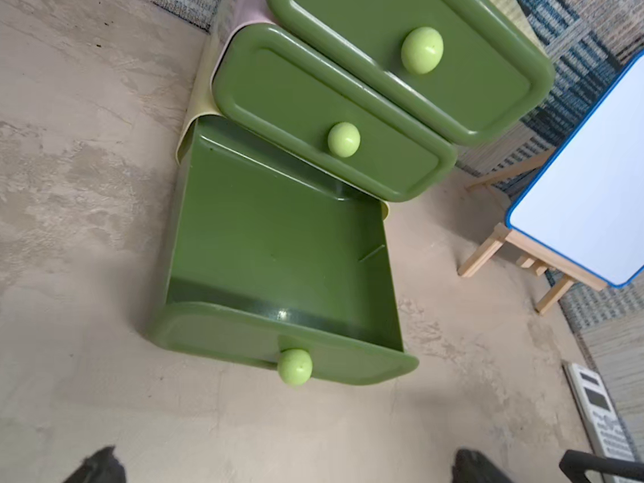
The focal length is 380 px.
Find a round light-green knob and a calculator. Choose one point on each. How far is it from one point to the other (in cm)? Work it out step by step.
Round light-green knob: pixel (421, 49), depth ≈ 21.5 cm
Calculator: pixel (600, 406), depth ≈ 52.7 cm
Difference in the image plane ≈ 46.8 cm
Depth difference = 52.7 − 21.5 = 31.2 cm
Straight-line distance = √(difference in the image plane² + depth difference²) = √(46.8² + 31.2²) = 56.2 cm
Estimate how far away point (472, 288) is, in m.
0.514
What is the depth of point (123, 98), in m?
0.340
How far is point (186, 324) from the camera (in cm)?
21.8
